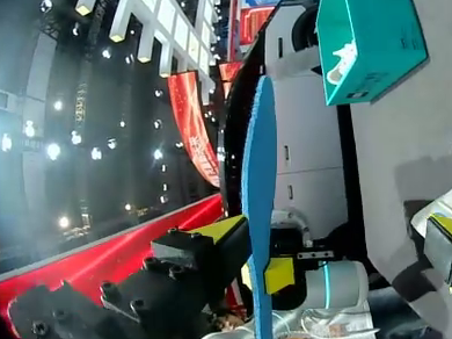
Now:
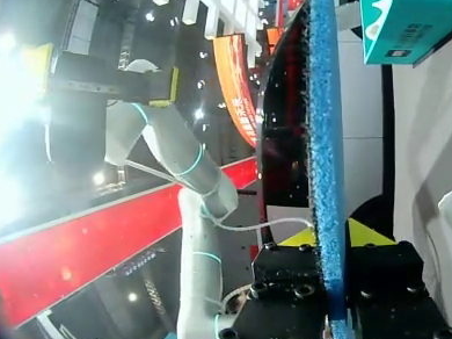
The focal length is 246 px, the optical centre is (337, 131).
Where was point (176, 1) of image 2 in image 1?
[131, 38]
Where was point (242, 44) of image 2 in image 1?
[196, 81]
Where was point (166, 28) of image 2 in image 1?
[122, 66]
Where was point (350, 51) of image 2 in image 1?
[306, 84]
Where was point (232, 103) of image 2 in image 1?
[189, 142]
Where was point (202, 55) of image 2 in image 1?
[157, 93]
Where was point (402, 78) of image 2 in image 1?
[361, 115]
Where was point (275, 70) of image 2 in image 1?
[233, 108]
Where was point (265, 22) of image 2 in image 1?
[218, 57]
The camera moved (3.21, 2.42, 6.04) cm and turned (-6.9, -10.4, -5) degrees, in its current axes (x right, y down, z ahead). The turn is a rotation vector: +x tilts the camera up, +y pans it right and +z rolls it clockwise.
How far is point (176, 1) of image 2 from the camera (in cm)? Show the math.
Same point in image 1: (131, 38)
Lens distortion: too large to triangulate
Depth by eye: about 463.8 cm
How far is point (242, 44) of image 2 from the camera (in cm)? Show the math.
Same point in image 1: (196, 81)
Lens distortion: too large to triangulate
Depth by eye: about 603.0 cm
